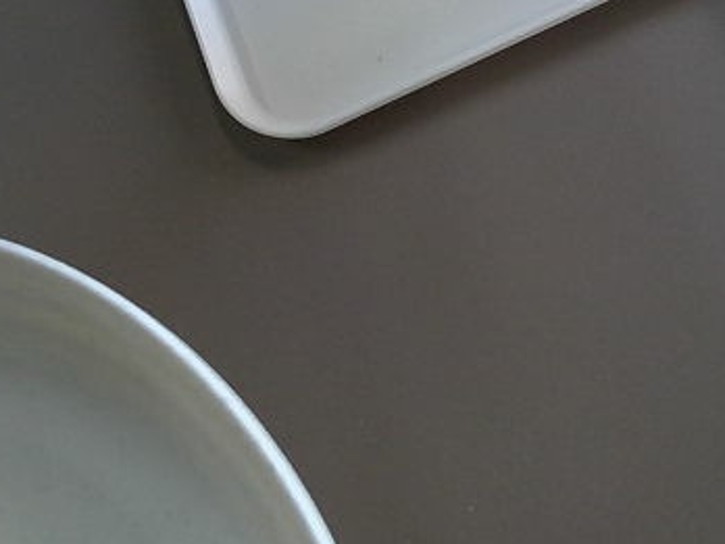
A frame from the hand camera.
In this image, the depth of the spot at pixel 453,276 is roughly thirty-five centimetres.
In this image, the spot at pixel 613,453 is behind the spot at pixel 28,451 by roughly fourteen centimetres.
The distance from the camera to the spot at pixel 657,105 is thirty-four centimetres.
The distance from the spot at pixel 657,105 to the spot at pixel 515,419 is twelve centimetres.
